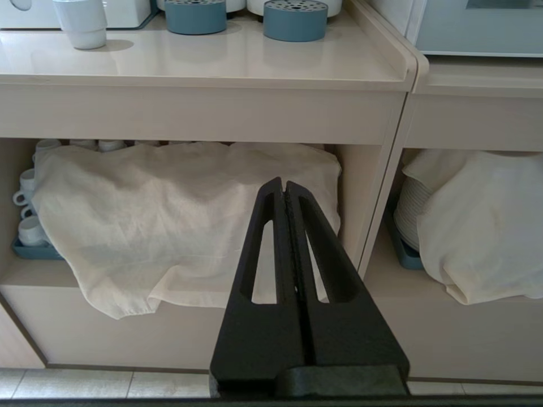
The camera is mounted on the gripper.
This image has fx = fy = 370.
range to the point at (x=97, y=265): 83.5cm.
sensor-to-point at (x=206, y=210) distance: 80.1cm.
the point at (x=426, y=215) distance to camera: 82.2cm.
the cloth at (x=161, y=225) depth from viewpoint: 82.2cm.
distance camera to the point at (x=175, y=367): 106.2cm.
the point at (x=339, y=147) camera distance: 89.0cm.
distance camera to the point at (x=103, y=277): 83.4cm.
